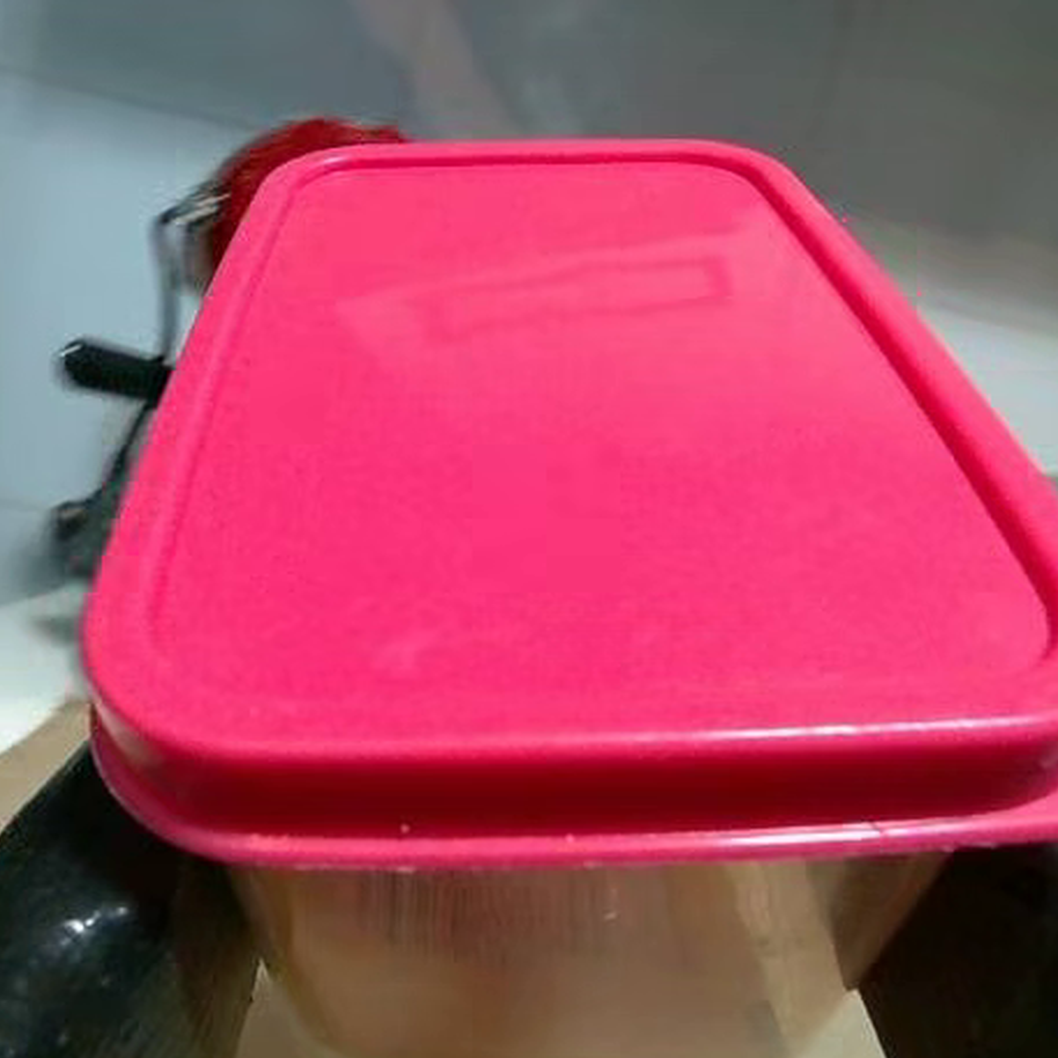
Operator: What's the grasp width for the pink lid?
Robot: 60 mm
